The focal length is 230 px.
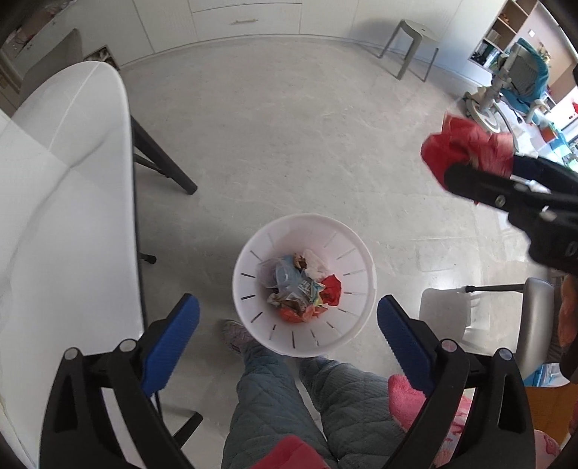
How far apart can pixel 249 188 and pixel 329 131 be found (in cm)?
50.9

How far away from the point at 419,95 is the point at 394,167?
795 mm

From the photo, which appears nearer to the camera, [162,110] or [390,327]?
[390,327]

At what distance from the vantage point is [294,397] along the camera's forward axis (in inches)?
17.03

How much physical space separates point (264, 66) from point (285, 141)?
679 mm

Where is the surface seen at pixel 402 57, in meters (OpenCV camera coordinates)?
(0.973, -1.524, 1.349)

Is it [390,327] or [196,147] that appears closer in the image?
[390,327]

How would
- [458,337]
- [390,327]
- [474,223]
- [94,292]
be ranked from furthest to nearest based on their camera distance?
[474,223] > [458,337] > [94,292] > [390,327]

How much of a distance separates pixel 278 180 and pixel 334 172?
263 millimetres

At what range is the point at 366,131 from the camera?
1.100 metres

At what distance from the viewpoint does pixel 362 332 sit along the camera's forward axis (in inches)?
34.07

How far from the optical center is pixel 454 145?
9.3 cm

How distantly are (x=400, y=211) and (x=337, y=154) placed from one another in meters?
0.407

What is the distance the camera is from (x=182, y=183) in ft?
2.810

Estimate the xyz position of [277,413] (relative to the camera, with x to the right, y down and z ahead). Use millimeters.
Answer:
(-22, 355, 354)

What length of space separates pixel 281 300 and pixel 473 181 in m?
0.524

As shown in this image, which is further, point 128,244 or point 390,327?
point 128,244

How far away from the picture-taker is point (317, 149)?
1051 millimetres

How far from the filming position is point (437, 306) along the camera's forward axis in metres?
0.912

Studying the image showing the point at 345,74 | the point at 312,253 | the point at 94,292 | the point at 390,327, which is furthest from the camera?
the point at 345,74

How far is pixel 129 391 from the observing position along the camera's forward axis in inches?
1.73

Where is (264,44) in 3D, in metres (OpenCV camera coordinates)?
(-0.176, -1.417, 1.273)

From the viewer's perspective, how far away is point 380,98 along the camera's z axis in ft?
3.864
